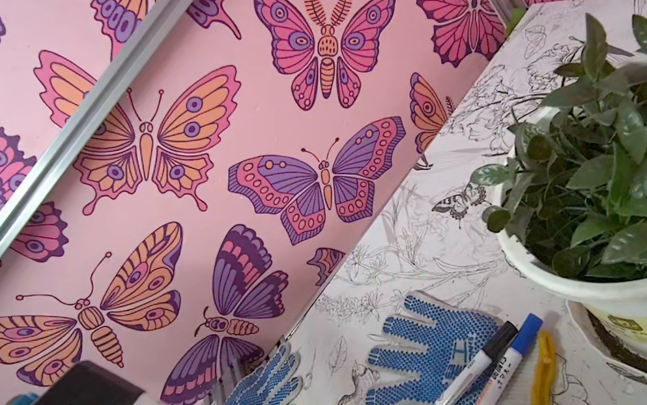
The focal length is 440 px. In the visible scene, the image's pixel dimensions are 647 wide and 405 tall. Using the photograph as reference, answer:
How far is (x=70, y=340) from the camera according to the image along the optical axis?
0.66 meters

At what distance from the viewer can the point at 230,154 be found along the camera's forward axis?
66.2 cm

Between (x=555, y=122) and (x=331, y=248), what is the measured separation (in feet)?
1.75

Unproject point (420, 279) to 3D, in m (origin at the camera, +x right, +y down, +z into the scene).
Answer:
(0.121, 0.090, 0.533)

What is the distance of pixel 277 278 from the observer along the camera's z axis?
0.74m

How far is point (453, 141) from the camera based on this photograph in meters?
0.63

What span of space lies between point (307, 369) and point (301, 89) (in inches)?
14.96

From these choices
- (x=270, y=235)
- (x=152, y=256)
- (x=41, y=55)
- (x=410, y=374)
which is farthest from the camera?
(x=270, y=235)

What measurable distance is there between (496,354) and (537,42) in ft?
1.43

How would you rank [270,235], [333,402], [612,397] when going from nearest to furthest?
[612,397], [333,402], [270,235]

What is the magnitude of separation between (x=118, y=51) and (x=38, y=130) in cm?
13.6

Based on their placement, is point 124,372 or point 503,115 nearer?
point 503,115

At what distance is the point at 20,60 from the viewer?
56.3cm

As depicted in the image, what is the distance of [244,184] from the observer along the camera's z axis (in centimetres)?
68.0

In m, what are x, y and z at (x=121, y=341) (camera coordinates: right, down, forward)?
(-0.306, 0.200, 0.689)

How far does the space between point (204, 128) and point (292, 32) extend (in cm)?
18.0

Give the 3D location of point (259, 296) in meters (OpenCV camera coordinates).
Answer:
(-0.105, 0.148, 0.740)

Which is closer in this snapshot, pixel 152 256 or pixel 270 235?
pixel 152 256

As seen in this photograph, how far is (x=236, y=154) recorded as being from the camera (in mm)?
666

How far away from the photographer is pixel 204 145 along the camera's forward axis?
64.8 cm

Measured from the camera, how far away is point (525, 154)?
0.24m

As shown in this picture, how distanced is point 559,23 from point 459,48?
16.9cm
